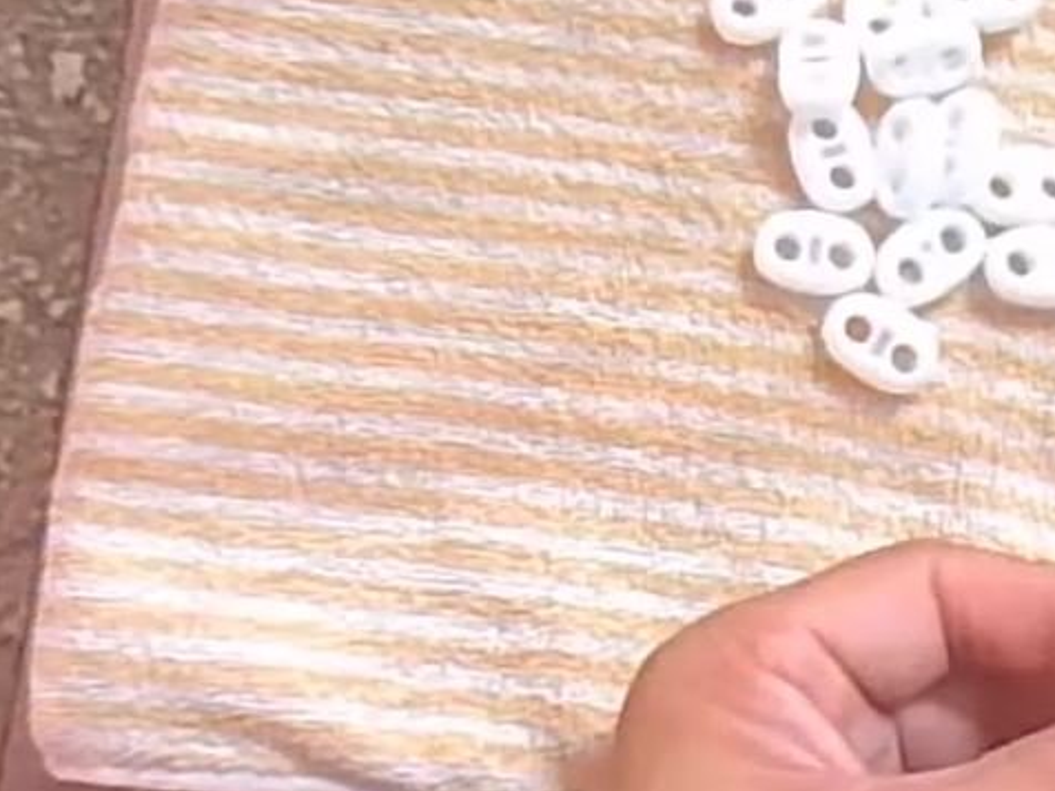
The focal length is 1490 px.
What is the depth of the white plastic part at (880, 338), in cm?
27.9
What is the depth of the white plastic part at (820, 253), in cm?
27.9
